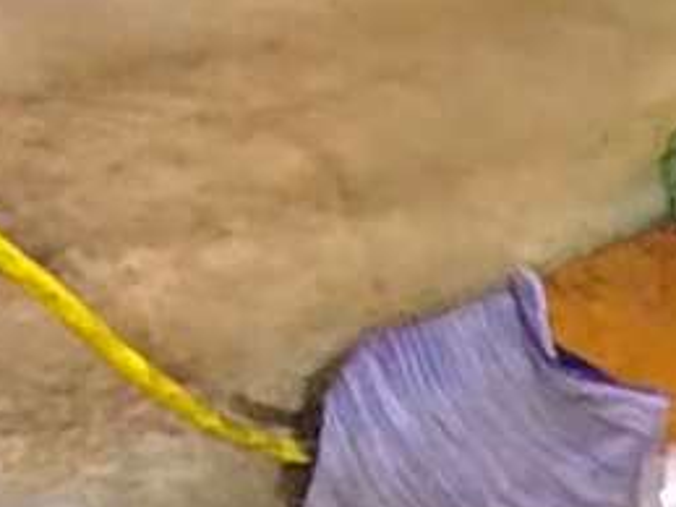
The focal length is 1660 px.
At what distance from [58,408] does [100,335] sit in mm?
81

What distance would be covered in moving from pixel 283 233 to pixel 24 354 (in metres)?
0.087

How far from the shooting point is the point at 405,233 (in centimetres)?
54.7

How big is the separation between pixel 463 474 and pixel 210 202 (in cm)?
11.5

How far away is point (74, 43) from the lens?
16.70 inches

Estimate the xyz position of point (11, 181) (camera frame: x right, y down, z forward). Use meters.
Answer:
(-0.084, -0.018, 0.443)

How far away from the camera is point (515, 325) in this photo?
0.540 m

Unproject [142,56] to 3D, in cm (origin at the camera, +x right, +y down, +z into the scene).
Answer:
(-5.0, -5.1, 44.0)

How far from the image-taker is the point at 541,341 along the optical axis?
542 millimetres

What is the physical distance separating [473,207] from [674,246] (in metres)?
0.088

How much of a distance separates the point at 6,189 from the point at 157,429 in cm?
12.4

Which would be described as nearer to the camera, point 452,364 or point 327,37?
point 327,37

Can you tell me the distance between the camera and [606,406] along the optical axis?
0.511m

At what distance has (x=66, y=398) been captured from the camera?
1.667ft

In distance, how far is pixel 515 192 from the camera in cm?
56.7

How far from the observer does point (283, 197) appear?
50.9cm

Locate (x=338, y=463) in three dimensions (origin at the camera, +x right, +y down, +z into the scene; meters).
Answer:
(0.000, 0.066, 0.523)

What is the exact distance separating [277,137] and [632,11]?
0.137m

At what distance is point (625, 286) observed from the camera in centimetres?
58.5
